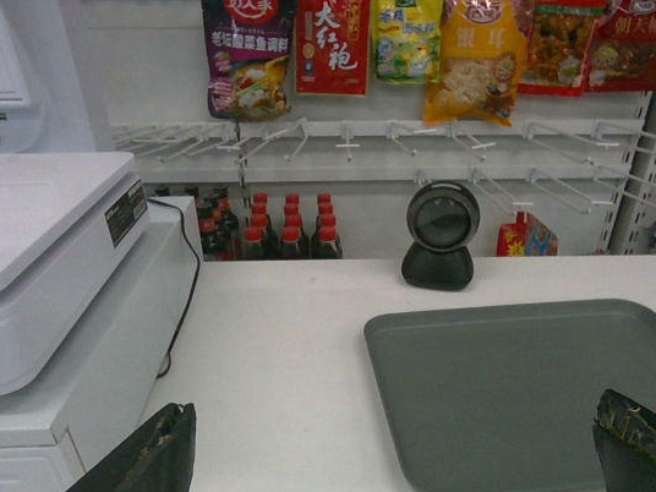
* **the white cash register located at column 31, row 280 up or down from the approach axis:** down
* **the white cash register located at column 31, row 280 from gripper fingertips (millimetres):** 286
